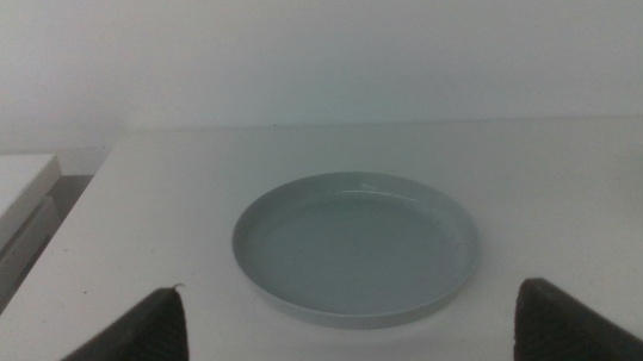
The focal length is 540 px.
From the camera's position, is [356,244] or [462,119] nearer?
[356,244]

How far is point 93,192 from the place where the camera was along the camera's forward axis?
51.0 cm

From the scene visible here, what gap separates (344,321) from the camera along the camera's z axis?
1.103 ft

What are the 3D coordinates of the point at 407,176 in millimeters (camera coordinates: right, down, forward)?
(83, -3, 520)

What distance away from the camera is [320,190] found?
47.9 cm

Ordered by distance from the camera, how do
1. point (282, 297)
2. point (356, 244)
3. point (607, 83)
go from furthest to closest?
point (607, 83) > point (356, 244) > point (282, 297)

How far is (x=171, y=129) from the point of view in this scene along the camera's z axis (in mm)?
630

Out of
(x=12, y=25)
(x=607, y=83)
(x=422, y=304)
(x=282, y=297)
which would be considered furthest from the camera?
(x=607, y=83)

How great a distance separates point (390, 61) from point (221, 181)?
232mm

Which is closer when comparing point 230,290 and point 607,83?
point 230,290

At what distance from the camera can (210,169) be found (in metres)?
0.544

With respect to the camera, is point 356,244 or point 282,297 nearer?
point 282,297

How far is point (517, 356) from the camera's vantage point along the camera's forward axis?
117mm

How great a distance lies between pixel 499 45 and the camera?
23.43 inches

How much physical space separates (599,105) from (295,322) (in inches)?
19.08

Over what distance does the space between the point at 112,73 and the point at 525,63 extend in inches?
17.95

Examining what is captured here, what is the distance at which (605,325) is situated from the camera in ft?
0.303

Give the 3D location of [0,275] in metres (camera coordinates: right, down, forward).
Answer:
(-0.271, 0.081, 0.465)

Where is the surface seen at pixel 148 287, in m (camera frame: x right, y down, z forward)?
(-0.123, 0.076, 0.387)

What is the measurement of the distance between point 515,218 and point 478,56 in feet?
0.741

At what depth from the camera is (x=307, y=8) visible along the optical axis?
22.29 inches

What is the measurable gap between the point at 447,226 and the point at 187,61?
0.335 metres

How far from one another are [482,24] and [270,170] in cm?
27.9
